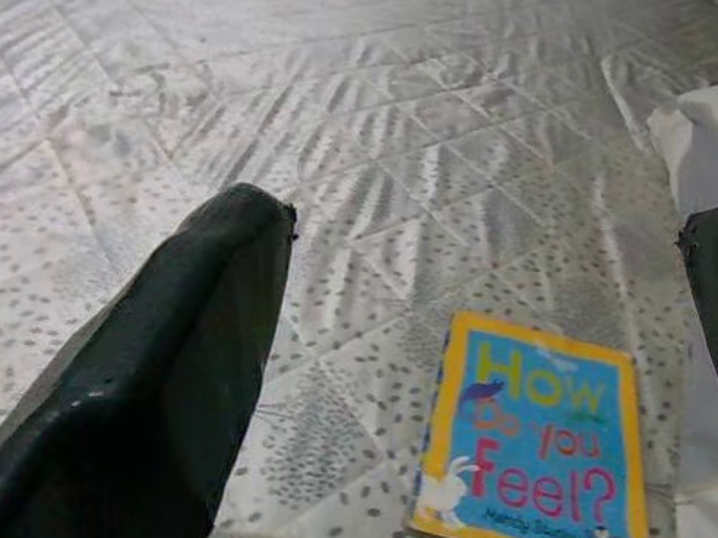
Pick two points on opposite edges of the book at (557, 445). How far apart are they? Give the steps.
Physical span ≈ 16.3 cm
Edges: (430, 420), (641, 462)
Span in the image = √((641 - 430)² + (462 - 420)²) = 215 px
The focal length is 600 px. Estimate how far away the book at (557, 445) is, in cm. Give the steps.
Distance from the camera = focal length × physical span / span in the image = 600 × 16.3 / 215 = 45.5 cm
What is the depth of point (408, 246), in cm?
59.1
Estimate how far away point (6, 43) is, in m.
0.762
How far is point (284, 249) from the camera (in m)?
0.098
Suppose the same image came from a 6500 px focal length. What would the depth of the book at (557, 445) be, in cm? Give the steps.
Distance from the camera = focal length × physical span / span in the image = 6500 × 16.3 / 215 = 492.8 cm
